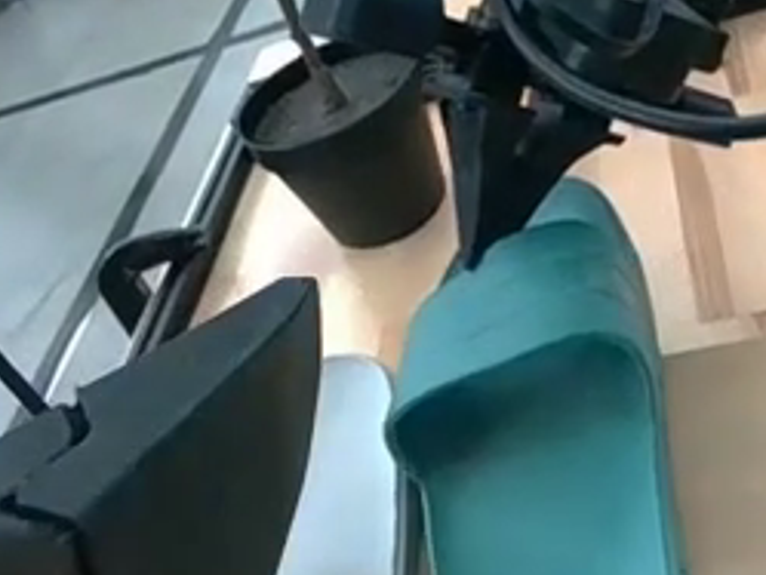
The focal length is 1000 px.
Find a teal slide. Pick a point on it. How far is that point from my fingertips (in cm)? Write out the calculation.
Where the fingertips would meet: at (596, 322), depth ≈ 11.0 cm
Teal slide: at (527, 425), depth ≈ 37.4 cm
Forward = object depth - fingertip depth = 37.4 - 11.0 = 26.4 cm
Right of the fingertips ≈ -0.1 cm
Down from the fingertips ≈ 8.5 cm
Total distance = sqrt(forward^2 + right^2 + down^2) = sqrt(26.4^2 + (-0.1)^2 + 8.5^2) = 27.7 cm
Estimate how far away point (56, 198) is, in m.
2.760
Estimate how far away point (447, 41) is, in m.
0.379
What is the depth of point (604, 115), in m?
0.364
